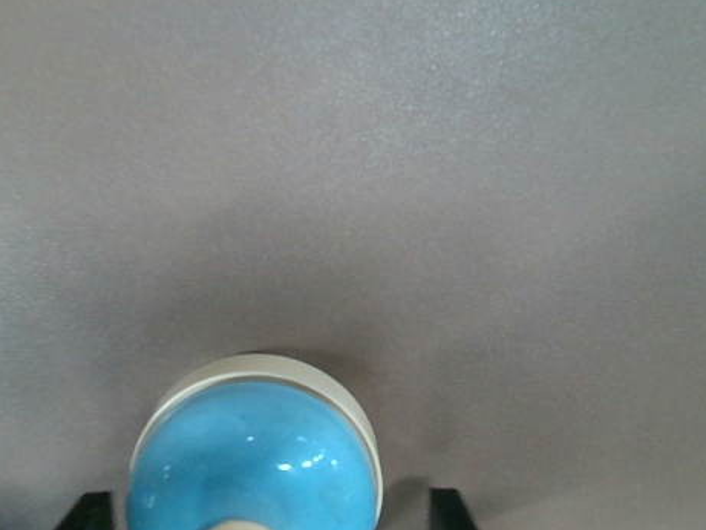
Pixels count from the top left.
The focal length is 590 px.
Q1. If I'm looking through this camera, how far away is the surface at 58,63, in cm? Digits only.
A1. 13.7

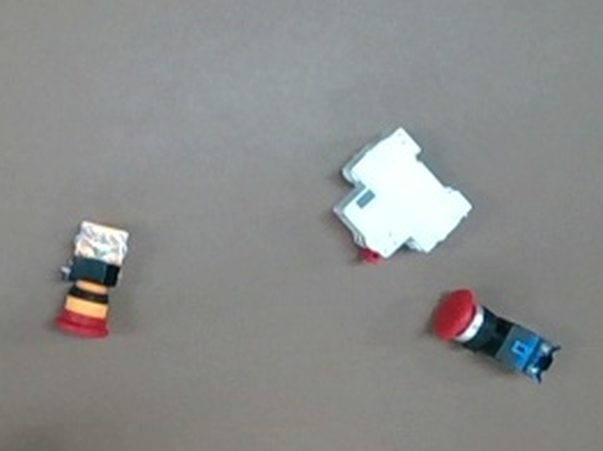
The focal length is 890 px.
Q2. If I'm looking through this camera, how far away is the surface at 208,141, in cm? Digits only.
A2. 62.6

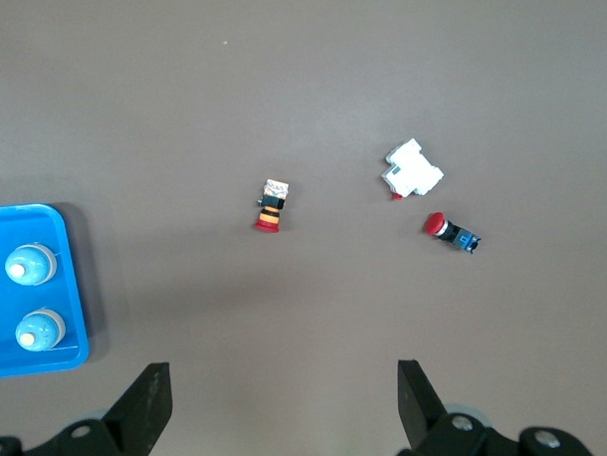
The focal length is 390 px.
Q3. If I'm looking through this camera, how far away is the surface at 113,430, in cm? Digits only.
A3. 11.2

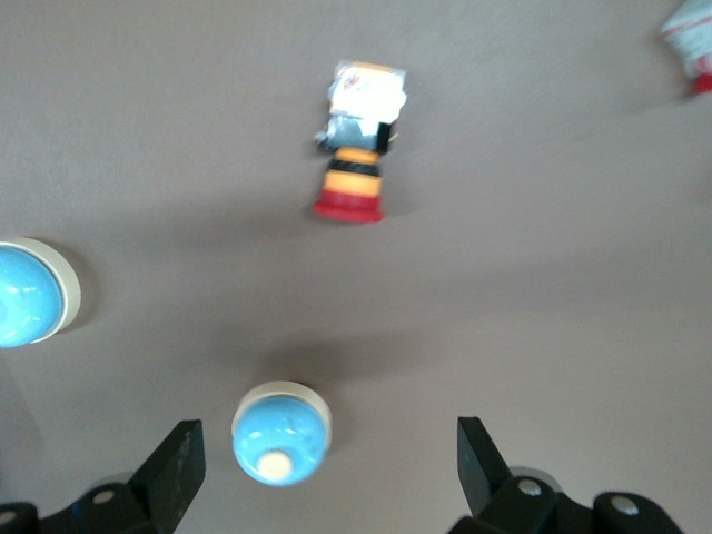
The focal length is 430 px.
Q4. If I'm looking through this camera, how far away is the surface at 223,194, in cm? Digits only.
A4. 24.5

